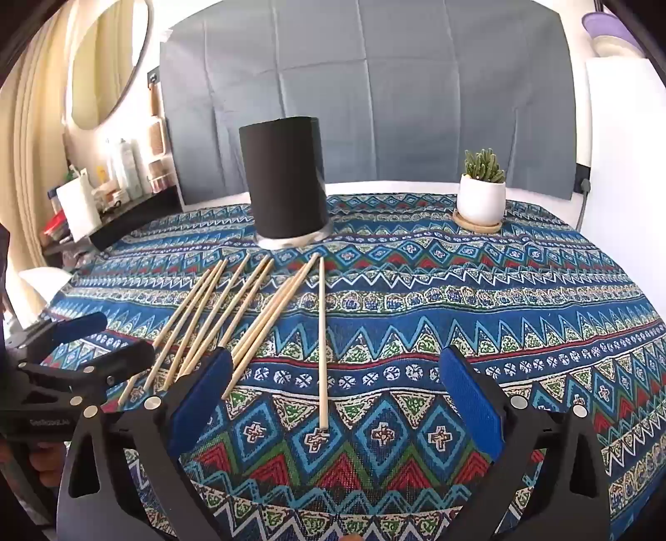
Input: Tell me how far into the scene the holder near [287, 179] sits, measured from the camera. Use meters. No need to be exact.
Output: 0.29 m
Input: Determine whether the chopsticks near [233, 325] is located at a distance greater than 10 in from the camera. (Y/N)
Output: N
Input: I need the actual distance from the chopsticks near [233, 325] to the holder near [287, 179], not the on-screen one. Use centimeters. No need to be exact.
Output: 18 cm
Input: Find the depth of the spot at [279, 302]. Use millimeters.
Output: 229 mm
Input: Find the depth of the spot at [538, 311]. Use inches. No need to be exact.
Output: 7 in
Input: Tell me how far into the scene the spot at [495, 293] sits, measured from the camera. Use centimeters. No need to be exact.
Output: 21 cm
